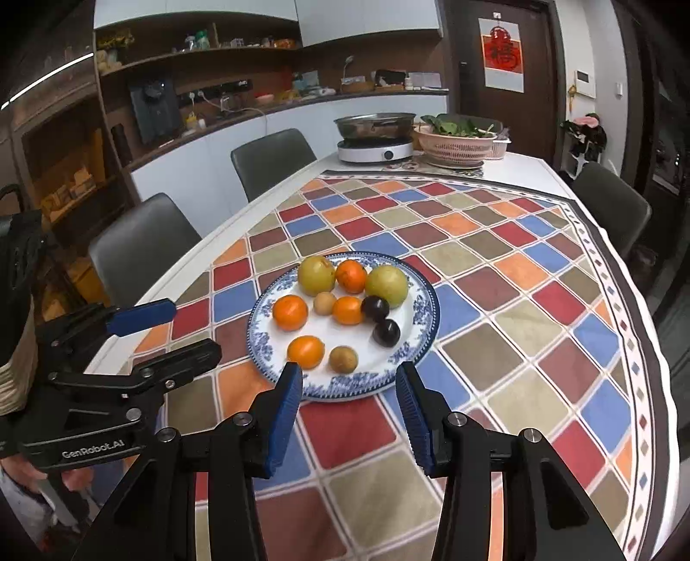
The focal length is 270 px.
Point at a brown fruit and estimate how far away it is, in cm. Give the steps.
Pixel: (343, 359)
Endpoints: (328, 359), (358, 359)
Size in pixels = 358 − 328 = 30 px
Actual size ≈ 2.7 cm
Depth = focal length × actual size ÷ size in pixels = 270 × 2.7 ÷ 30 = 24.3 cm
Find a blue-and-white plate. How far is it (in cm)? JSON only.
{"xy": [425, 332], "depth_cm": 25.5}
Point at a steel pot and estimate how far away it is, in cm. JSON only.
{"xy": [374, 128], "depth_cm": 64.2}
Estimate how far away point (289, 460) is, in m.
0.191
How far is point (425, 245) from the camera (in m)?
0.387
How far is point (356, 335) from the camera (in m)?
0.279
